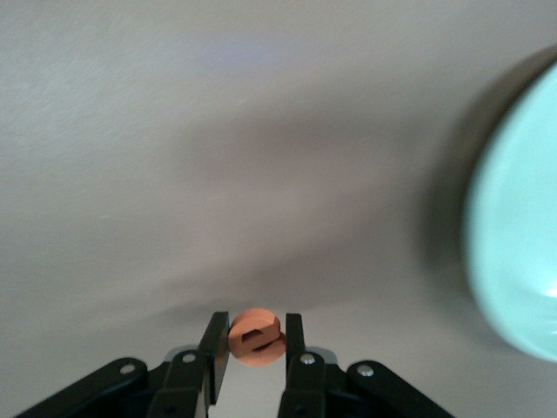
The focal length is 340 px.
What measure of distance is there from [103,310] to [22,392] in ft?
0.240

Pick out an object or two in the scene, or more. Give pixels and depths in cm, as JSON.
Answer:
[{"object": "green plate", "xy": [514, 253], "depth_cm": 20.2}]

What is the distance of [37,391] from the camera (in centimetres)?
19.8

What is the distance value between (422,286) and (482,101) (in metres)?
0.110

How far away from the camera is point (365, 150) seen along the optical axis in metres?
0.178

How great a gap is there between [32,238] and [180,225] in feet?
0.248

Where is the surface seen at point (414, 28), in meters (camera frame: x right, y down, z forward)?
(0.066, -0.089, 0.163)

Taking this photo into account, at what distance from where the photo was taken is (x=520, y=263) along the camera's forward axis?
0.673 ft

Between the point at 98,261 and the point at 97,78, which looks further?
the point at 98,261

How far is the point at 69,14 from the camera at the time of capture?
0.147 meters

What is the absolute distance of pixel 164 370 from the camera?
4.63 inches

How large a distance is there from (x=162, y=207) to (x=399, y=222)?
0.428ft

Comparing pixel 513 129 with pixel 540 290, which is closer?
pixel 513 129

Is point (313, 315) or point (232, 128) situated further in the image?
point (313, 315)

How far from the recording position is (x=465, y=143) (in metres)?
0.182

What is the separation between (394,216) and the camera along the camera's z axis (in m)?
0.190

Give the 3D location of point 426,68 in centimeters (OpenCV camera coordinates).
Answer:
(7.4, -7.2, 16.9)

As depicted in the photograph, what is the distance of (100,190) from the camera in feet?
0.556
